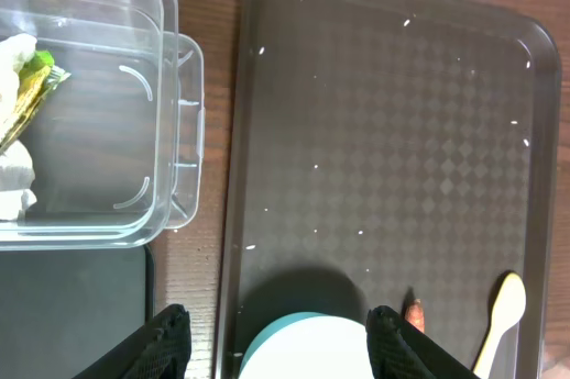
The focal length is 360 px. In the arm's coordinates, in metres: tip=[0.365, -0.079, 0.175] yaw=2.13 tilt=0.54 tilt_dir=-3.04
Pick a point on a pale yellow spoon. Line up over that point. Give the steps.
Pale yellow spoon: at (501, 319)
Where the gripper would land: (214, 246)
Error right in the image ≈ 0.263 m
Error up in the image ≈ -0.073 m
Image right, in the arm's axes = (cos(yaw), sin(yaw)) = (cos(2.13), sin(2.13)) = (-0.531, 0.848)
Image up, in the arm's axes = (-sin(yaw), cos(yaw)) = (-0.848, -0.531)
Move = error right · image right + error up · image up = 0.263 · (-0.531, 0.848) + (-0.073) · (-0.848, -0.531) = (-0.078, 0.262) m
Goal = tip + move = (0.365, -0.079) + (-0.078, 0.262) = (0.287, 0.183) m
Length of the move = √((-0.078)² + 0.262²) = 0.273 m
Lined up before the move (within 0.02 m)? 0.273 ≥ 0.02, so no
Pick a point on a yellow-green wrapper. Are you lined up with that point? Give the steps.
Yellow-green wrapper: at (4, 115)
Where the gripper would land: (214, 246)
Error right in the image ≈ -0.124 m
Error up in the image ≈ 0.082 m
Image right, in the arm's axes = (cos(yaw), sin(yaw)) = (cos(2.13), sin(2.13)) = (-0.531, 0.848)
Image up, in the arm's axes = (-sin(yaw), cos(yaw)) = (-0.848, -0.531)
Move = error right · image right + error up · image up = -0.124 · (-0.531, 0.848) + 0.082 · (-0.848, -0.531) = (-0.004, -0.149) m
Goal = tip + move = (0.365, -0.079) + (-0.004, -0.149) = (0.361, -0.228) m
Length of the move = √((-0.004)² + (-0.149)²) = 0.149 m
Lined up (within 0.02 m)? 0.149 ≥ 0.02, so no
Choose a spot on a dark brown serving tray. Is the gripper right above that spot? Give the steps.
Dark brown serving tray: at (396, 165)
Where the gripper would land: (214, 246)
Error right in the image ≈ 0.154 m
Error up in the image ≈ 0.067 m
Image right, in the arm's axes = (cos(yaw), sin(yaw)) = (cos(2.13), sin(2.13)) = (-0.531, 0.848)
Image up, in the arm's axes = (-sin(yaw), cos(yaw)) = (-0.848, -0.531)
Move = error right · image right + error up · image up = 0.154 · (-0.531, 0.848) + 0.067 · (-0.848, -0.531) = (-0.139, 0.095) m
Goal = tip + move = (0.365, -0.079) + (-0.139, 0.095) = (0.226, 0.016) m
Length of the move = √((-0.139)² + 0.095²) = 0.168 m
Lined up (within 0.02 m)? 0.168 ≥ 0.02, so no
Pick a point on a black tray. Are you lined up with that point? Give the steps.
Black tray: at (33, 319)
Where the gripper would land: (214, 246)
Error right in the image ≈ -0.122 m
Error up in the image ≈ -0.048 m
Image right, in the arm's axes = (cos(yaw), sin(yaw)) = (cos(2.13), sin(2.13)) = (-0.531, 0.848)
Image up, in the arm's axes = (-sin(yaw), cos(yaw)) = (-0.848, -0.531)
Move = error right · image right + error up · image up = -0.122 · (-0.531, 0.848) + (-0.048) · (-0.848, -0.531) = (0.105, -0.078) m
Goal = tip + move = (0.365, -0.079) + (0.105, -0.078) = (0.470, -0.157) m
Length of the move = √(0.105² + (-0.078)²) = 0.131 m
Lined up (within 0.02 m)? 0.131 ≥ 0.02, so no
